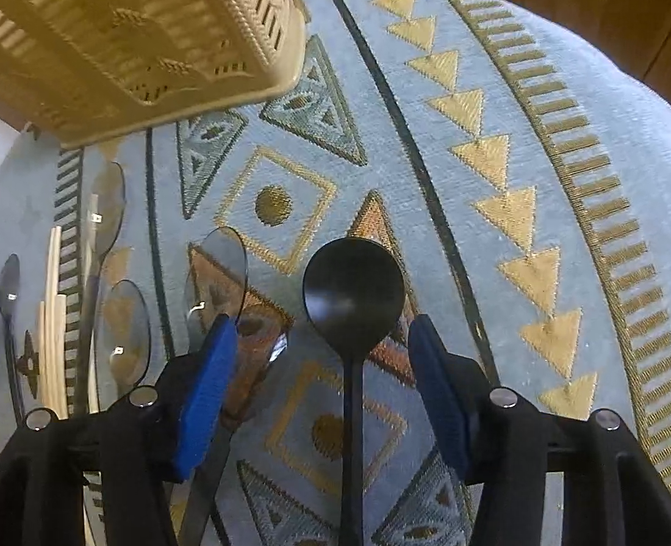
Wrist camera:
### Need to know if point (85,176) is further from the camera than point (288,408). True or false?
True.

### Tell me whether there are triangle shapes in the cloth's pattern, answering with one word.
Yes

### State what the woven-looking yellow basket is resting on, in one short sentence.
The basket is resting on a patterned cloth.

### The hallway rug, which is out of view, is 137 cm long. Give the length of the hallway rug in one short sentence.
The hallway rug is 137 cm long.

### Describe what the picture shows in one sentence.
A robot gripper is positioned over a black spoon on a blue-grey patterned cloth, with transparent spoons, thin wooden sticks and a yellow basket nearby.

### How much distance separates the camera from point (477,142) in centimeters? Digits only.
17.4

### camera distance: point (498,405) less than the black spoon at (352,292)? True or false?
True.

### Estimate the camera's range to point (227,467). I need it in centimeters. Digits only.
17.1

